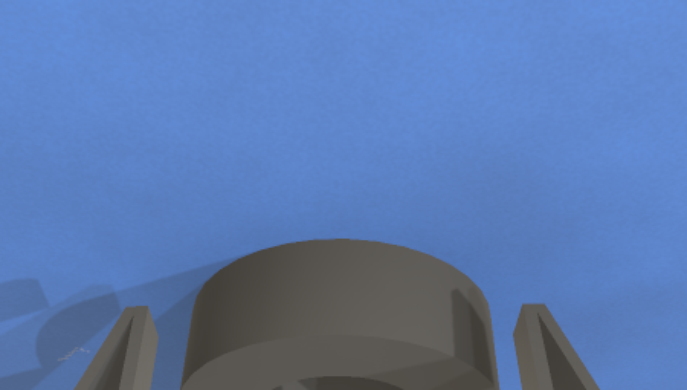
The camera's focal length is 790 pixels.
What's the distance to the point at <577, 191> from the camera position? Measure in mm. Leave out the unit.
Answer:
128
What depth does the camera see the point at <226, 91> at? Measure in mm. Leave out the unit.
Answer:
112
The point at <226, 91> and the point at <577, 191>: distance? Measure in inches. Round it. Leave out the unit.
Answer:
2
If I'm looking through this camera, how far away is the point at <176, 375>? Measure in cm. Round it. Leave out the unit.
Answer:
18
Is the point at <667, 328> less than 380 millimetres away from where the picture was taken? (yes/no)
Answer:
yes
